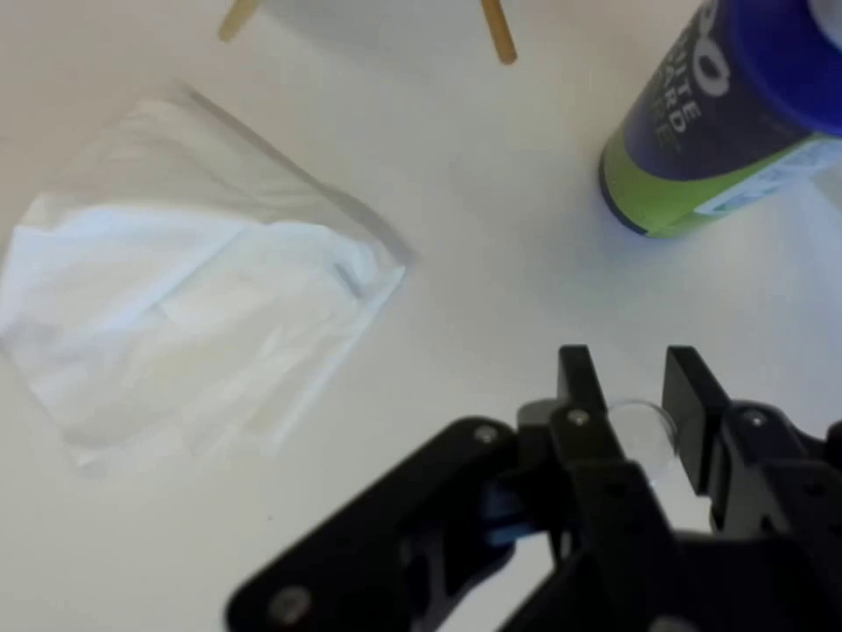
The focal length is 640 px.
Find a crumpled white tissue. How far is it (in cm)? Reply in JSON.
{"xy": [199, 298], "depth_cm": 24.0}
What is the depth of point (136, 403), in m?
0.24
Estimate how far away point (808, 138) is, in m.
0.13
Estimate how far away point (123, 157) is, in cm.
22.2
